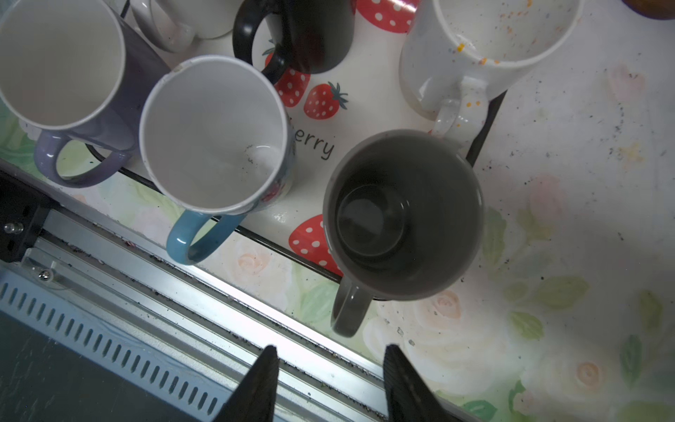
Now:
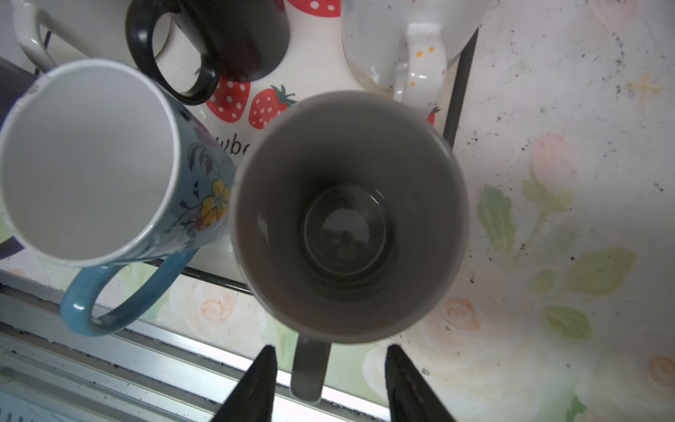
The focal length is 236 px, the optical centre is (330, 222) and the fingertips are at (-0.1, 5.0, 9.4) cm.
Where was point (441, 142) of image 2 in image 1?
[477, 185]
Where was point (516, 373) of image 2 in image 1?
[479, 356]
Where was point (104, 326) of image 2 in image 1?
[190, 258]
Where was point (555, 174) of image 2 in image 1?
[545, 209]
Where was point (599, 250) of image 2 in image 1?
[563, 276]
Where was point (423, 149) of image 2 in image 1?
[463, 186]
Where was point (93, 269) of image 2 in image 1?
[195, 214]
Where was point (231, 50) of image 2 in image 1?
[303, 46]
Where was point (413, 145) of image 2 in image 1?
[456, 181]
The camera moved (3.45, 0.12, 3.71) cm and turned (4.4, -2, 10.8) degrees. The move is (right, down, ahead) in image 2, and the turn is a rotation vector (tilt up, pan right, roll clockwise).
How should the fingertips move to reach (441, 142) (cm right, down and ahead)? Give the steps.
In image 1: (477, 185)
Lens distortion: small
With the camera's turn undone = (477, 185) rotated by (-4.4, 2, -10.8) degrees = (479, 175)
Parallax in x = 479 - 441 = 38 px
Pixels from centre = 479 - 330 = 149 px
Depth = (focal length * move right - pixels from centre * move ahead) / parallax = (236 * 3.45 - 149 * 3.71) / 38 = (814.2 - 552.79) / 38 = 261.41 / 38 = 6.9 cm
Right of the camera = (x - centre x) * depth / focal length = (441 - 330) * 6.9 / 236 = 3.2 cm
Down from the camera = (y - centre y) * depth / focal length = (142 - 222) * 6.9 / 236 = -2.3 cm
Offset = (right, down, depth) - fingertips = (3.2, -2.3, 6.9) - (-0.1, 5.0, 9.4) = (3.3, -7.3, -2.5) cm
Between the fingers? no
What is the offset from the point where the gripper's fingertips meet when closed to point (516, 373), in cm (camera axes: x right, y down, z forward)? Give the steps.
In image 1: (479, 356)
Lens distortion: small, but non-square pixels can throw off triangulation
Depth by eye ≈ 18.1 cm
Right of the camera ≈ 14.3 cm
Down from the camera ≈ 10.8 cm
Offset = (right, down, depth) - fingertips = (14.3, 10.8, 18.1) - (-0.1, 5.0, 9.4) = (14.4, 5.8, 8.7) cm
Between the fingers? no
